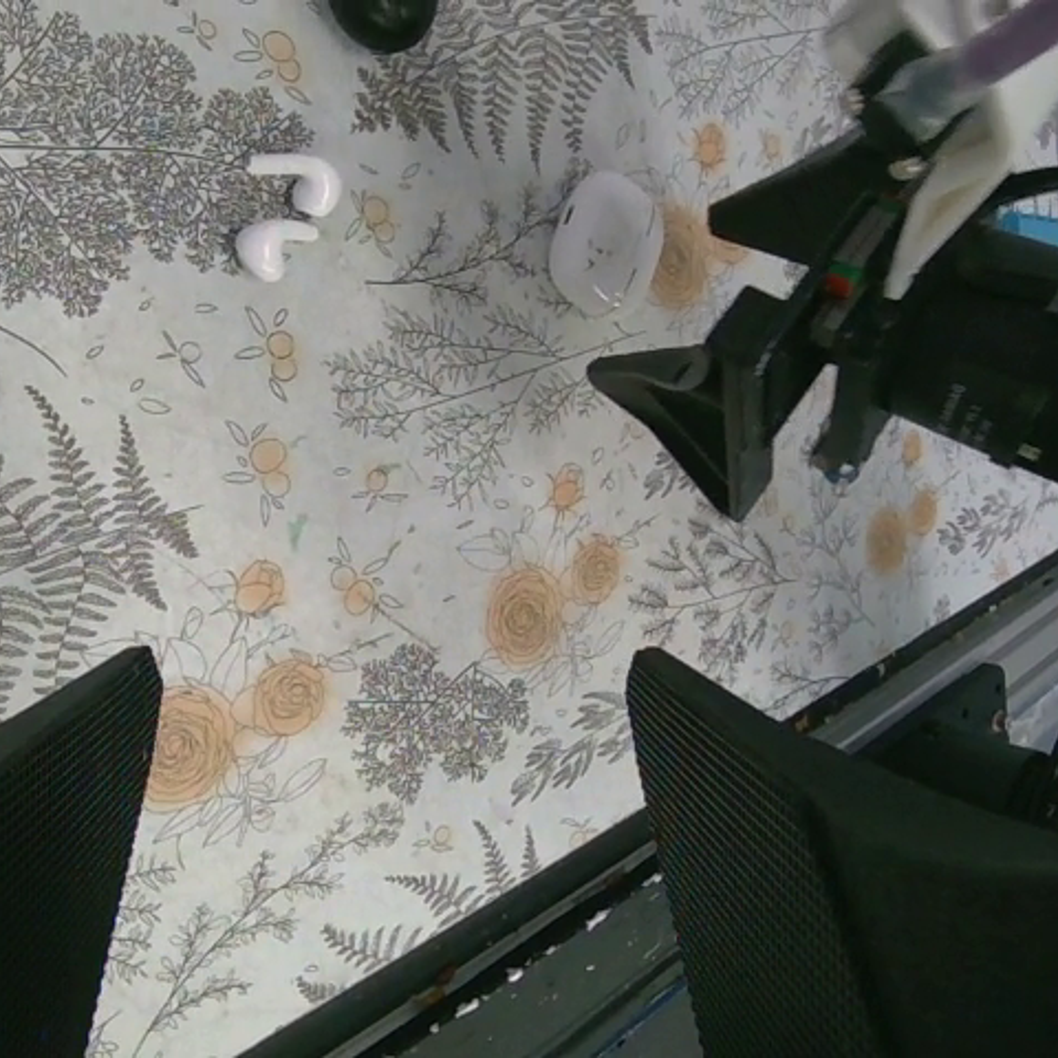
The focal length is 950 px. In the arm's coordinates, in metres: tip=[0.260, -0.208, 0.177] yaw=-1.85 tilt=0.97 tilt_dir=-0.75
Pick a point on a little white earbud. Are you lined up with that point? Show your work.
Little white earbud: at (320, 186)
Spot straight below the gripper: (99, 576)
Error right in the picture ≈ 0.066 m
Error up in the picture ≈ 0.124 m
Picture right, in the arm's axes = (cos(yaw), sin(yaw)) = (cos(-1.85), sin(-1.85)) = (-0.276, -0.961)
Picture up, in the arm's axes = (-sin(yaw), cos(yaw)) = (0.961, -0.276)
Move = error right × picture right + error up × picture up = 0.066 × (-0.276, -0.961) + 0.124 × (0.961, -0.276) = (0.101, -0.098) m
New position = tip + move = (0.260, -0.208) + (0.101, -0.098) = (0.361, -0.306) m
Length of the move = √(0.101² + (-0.098)²) = 0.141 m
Lined up (within 0.02 m)? 0.141 ≥ 0.02, so no
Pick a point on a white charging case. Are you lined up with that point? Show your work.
White charging case: at (605, 243)
Spot straight below the gripper: (99, 576)
Error right in the picture ≈ 0.206 m
Error up in the picture ≈ 0.129 m
Picture right, in the arm's axes = (cos(yaw), sin(yaw)) = (cos(-1.85), sin(-1.85)) = (-0.276, -0.961)
Picture up, in the arm's axes = (-sin(yaw), cos(yaw)) = (0.961, -0.276)
Move = error right × picture right + error up × picture up = 0.206 × (-0.276, -0.961) + 0.129 × (0.961, -0.276) = (0.067, -0.234) m
New position = tip + move = (0.260, -0.208) + (0.067, -0.234) = (0.327, -0.442) m
Length of the move = √(0.067² + (-0.234)²) = 0.243 m
Lined up (within 0.02 m)? 0.243 ≥ 0.02, so no
